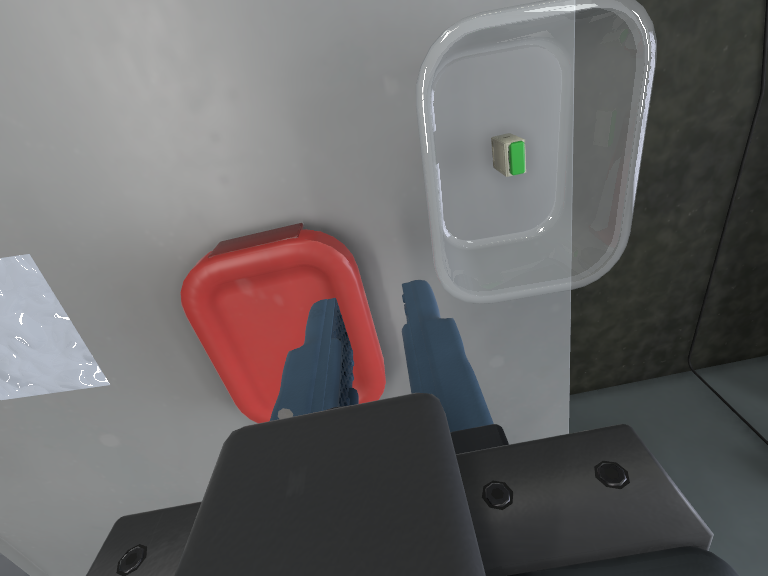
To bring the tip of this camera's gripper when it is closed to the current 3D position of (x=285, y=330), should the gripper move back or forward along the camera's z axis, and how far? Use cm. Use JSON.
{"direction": "forward", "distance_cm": 7.6}

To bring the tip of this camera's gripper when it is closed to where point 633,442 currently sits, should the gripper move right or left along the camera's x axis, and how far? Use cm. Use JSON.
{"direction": "right", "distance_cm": 4.4}

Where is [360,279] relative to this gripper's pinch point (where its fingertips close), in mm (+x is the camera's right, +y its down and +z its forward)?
(-11, -17, 72)

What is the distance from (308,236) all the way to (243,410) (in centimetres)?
12.8

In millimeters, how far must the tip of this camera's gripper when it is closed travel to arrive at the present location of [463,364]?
60

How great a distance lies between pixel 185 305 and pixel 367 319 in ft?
0.33

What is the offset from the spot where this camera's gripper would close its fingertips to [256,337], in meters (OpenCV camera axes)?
(-0.073, 0.017, 0.077)

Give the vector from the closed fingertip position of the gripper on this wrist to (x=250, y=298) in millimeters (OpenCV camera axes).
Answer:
(-72, -7, 64)

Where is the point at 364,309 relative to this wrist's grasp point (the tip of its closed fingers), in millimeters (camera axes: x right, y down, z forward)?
(-8, 0, 68)

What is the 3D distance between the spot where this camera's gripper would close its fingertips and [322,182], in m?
0.10

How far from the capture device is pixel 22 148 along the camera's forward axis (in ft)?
0.65

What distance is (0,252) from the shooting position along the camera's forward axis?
0.22m

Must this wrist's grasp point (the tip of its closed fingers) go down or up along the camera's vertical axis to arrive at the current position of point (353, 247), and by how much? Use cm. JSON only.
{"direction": "up", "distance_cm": 3.7}

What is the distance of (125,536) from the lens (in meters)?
0.07

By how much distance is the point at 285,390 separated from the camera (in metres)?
0.11

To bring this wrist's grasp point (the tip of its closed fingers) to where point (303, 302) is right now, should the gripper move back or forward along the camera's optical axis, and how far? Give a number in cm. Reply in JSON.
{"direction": "forward", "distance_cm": 6.7}

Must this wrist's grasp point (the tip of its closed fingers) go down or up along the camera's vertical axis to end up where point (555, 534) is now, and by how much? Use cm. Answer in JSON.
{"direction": "down", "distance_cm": 2.2}

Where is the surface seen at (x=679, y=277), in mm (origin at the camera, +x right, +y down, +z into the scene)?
(901, -32, 1205)

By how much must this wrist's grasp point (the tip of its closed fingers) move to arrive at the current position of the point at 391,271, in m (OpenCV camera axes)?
(0.008, -0.023, 0.087)

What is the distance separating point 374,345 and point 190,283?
0.11 meters
